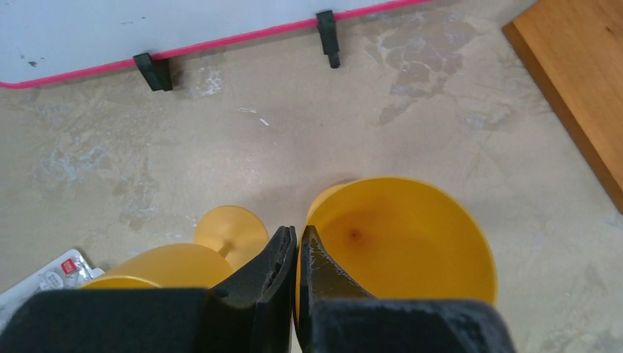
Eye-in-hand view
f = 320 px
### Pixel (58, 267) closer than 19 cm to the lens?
nope

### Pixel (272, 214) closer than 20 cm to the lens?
nope

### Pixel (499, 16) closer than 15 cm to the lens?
nope

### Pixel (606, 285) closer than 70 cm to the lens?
yep

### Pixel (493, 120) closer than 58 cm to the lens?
yep

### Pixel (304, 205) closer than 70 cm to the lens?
yep

